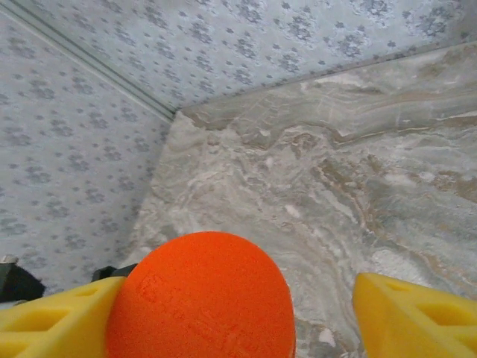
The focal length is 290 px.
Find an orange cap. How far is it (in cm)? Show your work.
Position in the image: (207, 296)
Edges: (118, 294), (290, 294)
Span in pixels = 290 - 118 = 172 px
Physical span ≈ 4.7 cm
Depth = focal length * physical span / span in pixels = 290 * 4.7 / 172 = 7.9 cm
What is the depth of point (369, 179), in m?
0.40
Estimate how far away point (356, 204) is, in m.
0.40
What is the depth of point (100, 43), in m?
0.65
